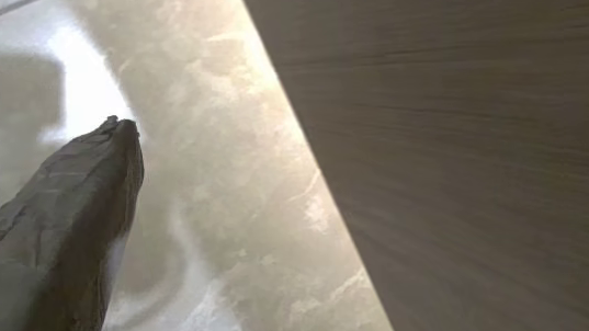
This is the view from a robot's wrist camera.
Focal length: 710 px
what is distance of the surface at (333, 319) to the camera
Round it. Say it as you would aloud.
sixty-two centimetres
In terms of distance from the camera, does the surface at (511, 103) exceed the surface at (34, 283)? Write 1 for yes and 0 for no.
1
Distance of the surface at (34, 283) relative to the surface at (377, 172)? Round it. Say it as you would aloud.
twenty-one centimetres
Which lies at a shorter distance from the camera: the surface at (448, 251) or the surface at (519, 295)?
the surface at (519, 295)
